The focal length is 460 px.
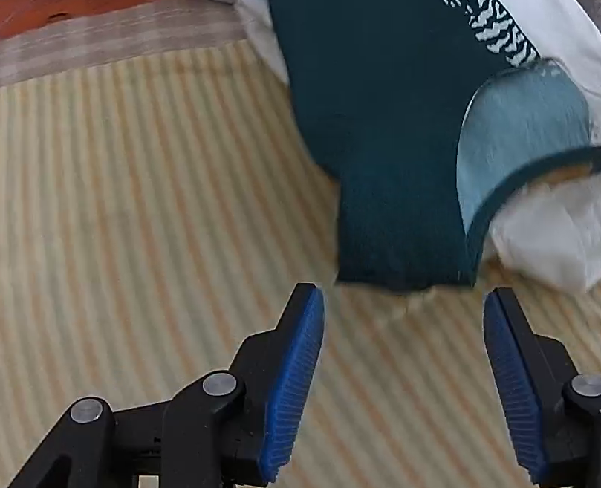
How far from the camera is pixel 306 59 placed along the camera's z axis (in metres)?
0.203

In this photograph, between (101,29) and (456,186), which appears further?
(101,29)

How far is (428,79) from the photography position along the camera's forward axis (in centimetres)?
19.6

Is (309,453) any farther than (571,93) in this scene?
No

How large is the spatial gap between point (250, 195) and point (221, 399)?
142 mm

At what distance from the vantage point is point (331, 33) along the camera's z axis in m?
0.209

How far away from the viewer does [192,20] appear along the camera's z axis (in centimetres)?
26.1

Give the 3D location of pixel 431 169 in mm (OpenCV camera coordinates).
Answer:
(51, -29, 173)

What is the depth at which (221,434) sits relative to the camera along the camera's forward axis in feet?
0.240

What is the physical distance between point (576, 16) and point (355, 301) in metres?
0.278

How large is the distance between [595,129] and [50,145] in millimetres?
285

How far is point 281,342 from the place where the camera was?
9.4 centimetres

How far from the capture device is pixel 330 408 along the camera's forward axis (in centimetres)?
16.8

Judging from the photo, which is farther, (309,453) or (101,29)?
(101,29)

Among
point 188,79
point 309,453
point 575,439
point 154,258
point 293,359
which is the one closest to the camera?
point 575,439

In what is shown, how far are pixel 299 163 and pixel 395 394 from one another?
116 mm

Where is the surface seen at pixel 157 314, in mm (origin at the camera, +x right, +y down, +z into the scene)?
(-58, 29, 176)

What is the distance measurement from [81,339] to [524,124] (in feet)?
0.702

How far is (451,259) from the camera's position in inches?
6.49

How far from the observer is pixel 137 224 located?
0.632 feet

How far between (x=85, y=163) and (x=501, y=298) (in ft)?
0.619

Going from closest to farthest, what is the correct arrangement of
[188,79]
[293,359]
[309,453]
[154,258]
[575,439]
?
1. [575,439]
2. [293,359]
3. [309,453]
4. [154,258]
5. [188,79]

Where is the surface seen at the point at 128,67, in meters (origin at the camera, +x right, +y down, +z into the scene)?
(-0.101, -0.094, 0.232)
